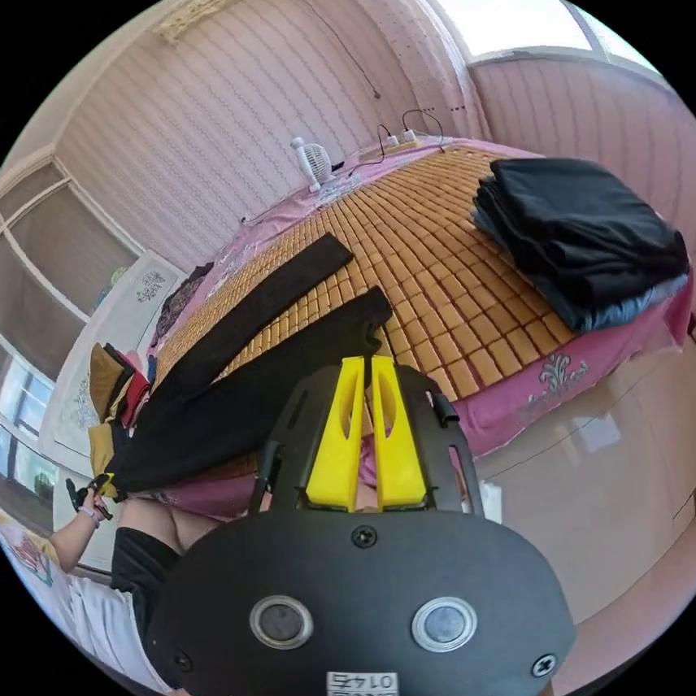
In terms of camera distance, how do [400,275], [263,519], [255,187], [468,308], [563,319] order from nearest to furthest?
[263,519]
[563,319]
[468,308]
[400,275]
[255,187]

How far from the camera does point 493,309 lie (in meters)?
0.233

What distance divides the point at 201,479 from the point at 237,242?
1529mm

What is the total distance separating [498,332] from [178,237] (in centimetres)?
245.8

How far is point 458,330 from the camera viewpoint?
244 mm

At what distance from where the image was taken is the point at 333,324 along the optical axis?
1.166 ft

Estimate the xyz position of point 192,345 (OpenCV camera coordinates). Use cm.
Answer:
(-60.1, -1.6, 77.1)

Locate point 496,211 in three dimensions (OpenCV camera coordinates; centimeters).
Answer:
(19.2, -18.3, 23.1)

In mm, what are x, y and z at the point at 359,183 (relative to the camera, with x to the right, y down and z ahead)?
(37, -682, 809)

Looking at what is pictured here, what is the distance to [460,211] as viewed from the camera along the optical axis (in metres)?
0.374

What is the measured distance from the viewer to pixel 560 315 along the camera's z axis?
17.8cm

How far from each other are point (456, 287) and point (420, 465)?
0.275 meters

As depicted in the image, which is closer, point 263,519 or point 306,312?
point 263,519

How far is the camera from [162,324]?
1.315 meters

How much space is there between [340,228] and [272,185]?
1.526 metres

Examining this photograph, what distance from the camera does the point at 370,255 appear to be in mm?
427

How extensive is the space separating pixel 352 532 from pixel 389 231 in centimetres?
50.8

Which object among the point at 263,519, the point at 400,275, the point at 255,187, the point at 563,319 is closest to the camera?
the point at 263,519

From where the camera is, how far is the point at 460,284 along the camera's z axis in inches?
10.89

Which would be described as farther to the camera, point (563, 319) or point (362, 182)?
point (362, 182)

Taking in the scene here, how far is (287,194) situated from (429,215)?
157.3 cm

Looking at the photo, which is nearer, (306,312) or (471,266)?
(471,266)

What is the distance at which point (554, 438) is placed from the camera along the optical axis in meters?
0.481
